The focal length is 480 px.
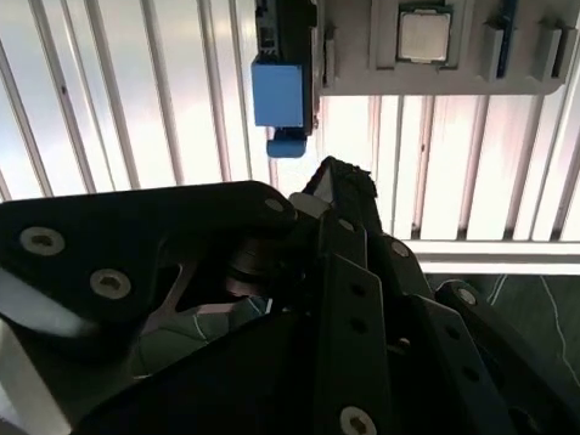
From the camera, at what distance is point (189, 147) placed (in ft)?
1.295

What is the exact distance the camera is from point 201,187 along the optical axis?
10.6 cm

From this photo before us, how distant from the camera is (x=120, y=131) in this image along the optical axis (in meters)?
0.394

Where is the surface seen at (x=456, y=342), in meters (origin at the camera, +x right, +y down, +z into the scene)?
(0.031, 0.023, 0.089)

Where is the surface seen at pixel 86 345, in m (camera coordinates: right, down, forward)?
(-0.029, 0.018, 0.070)

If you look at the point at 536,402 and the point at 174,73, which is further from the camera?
the point at 174,73

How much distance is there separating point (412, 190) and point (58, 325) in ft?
1.164

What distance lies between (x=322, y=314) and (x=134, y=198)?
42 millimetres

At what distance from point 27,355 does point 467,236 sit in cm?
39.5

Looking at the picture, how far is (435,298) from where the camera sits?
0.119 meters

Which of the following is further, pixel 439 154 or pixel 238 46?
pixel 439 154

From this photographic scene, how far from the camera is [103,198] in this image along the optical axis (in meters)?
0.089

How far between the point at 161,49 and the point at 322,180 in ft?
0.826

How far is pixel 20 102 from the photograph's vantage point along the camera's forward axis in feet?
1.274

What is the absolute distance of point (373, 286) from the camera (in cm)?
9.7

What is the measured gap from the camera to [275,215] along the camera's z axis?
4.33 inches

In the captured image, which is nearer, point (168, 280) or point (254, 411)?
point (254, 411)

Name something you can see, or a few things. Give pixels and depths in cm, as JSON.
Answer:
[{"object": "processor chip", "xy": [423, 35], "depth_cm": 31.5}]
